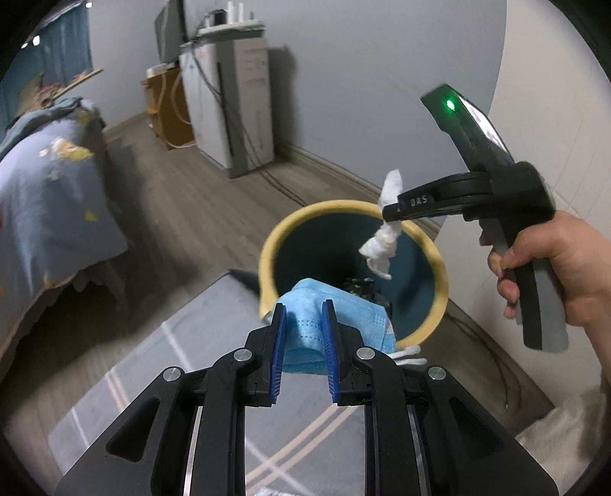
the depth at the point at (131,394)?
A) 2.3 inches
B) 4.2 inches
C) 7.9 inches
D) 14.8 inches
C

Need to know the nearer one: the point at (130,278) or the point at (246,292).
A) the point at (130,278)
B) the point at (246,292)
B

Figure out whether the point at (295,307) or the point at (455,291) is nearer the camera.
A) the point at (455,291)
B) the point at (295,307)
B

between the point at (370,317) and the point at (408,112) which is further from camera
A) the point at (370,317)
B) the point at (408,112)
B

